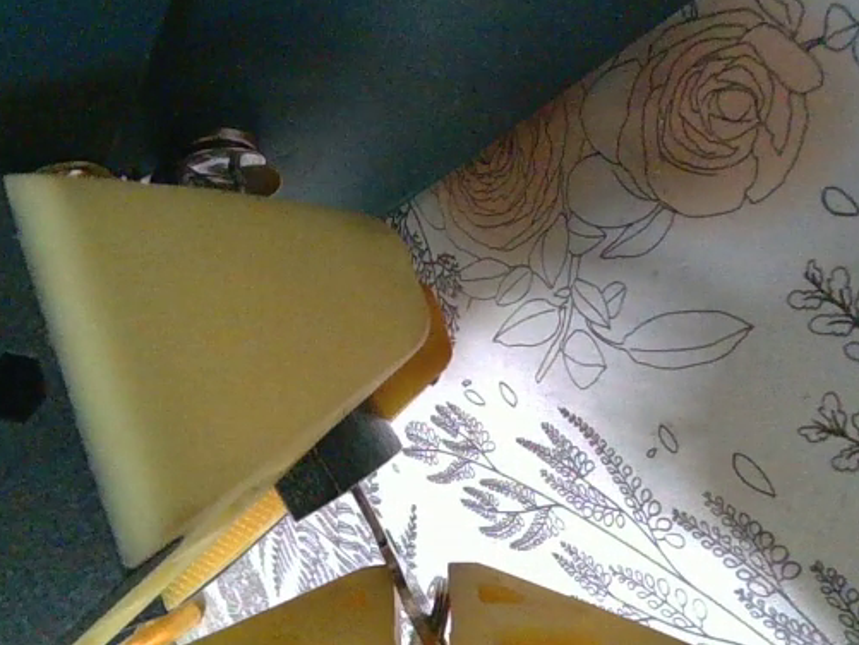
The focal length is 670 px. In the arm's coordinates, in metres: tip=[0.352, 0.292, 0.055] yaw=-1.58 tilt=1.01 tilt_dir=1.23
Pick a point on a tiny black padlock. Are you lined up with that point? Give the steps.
Tiny black padlock: pixel (347, 462)
Going straight down, the gripper lands at: (602, 524)
Offset right in the image ≈ 0.001 m
Offset up in the image ≈ 0.021 m
Image right, in the arm's axes = (cos(yaw), sin(yaw)) = (cos(-1.58), sin(-1.58)) = (-0.009, -1.000)
Image up, in the arm's axes = (-sin(yaw), cos(yaw)) = (1.000, -0.009)
Move = offset right × image right + offset up × image up = 0.001 × (-0.009, -1.000) + 0.021 × (1.000, -0.009) = (0.021, -0.001) m
Goal = tip + move = (0.352, 0.292) + (0.021, -0.001) = (0.373, 0.291) m
Length of the move = √(0.021² + (-0.001)²) = 0.021 m
Lined up (within 0.02 m)? 0.021 ≥ 0.02, so no
